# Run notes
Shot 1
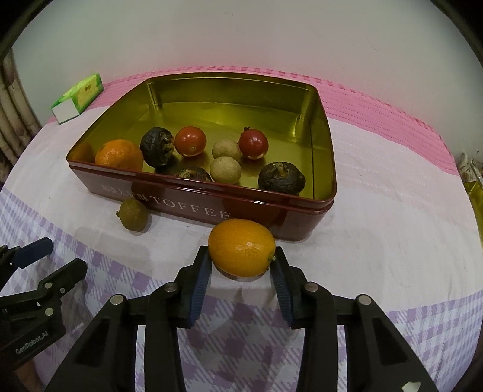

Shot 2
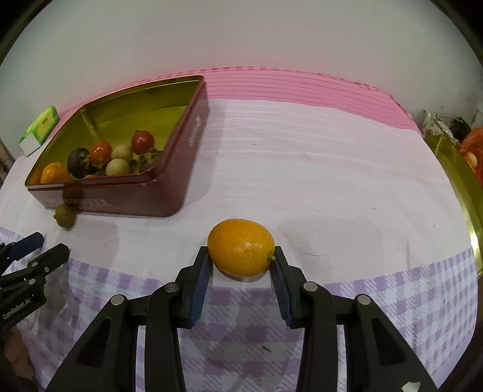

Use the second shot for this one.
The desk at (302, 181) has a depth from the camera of 6.3 inches.
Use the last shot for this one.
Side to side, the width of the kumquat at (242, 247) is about 1.6 inches.
